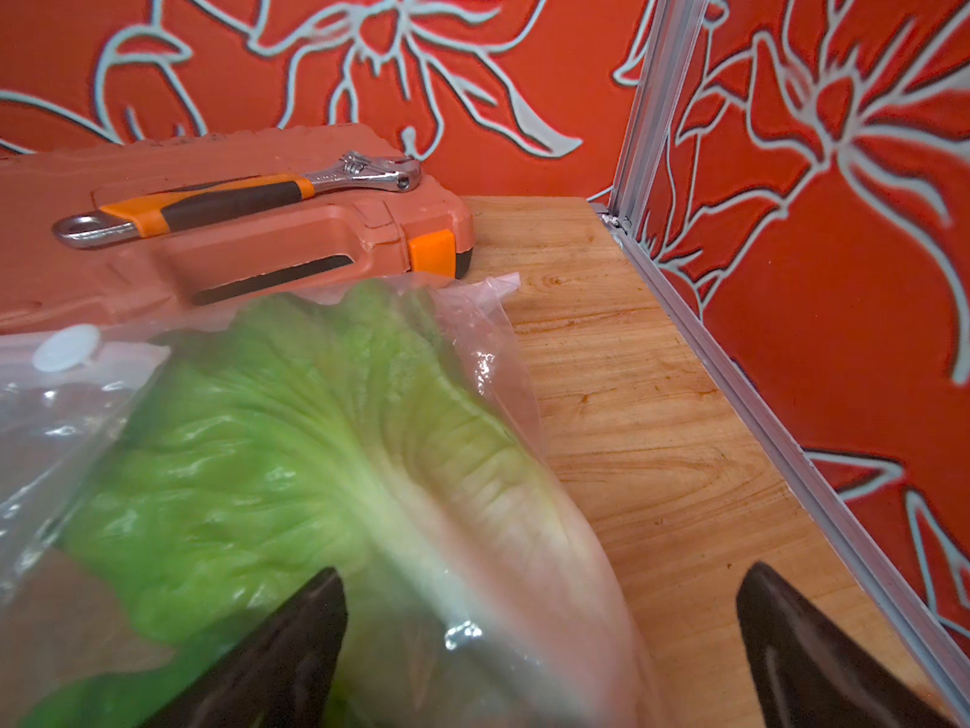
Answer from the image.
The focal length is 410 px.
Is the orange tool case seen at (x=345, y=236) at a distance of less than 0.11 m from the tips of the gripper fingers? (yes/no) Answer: no
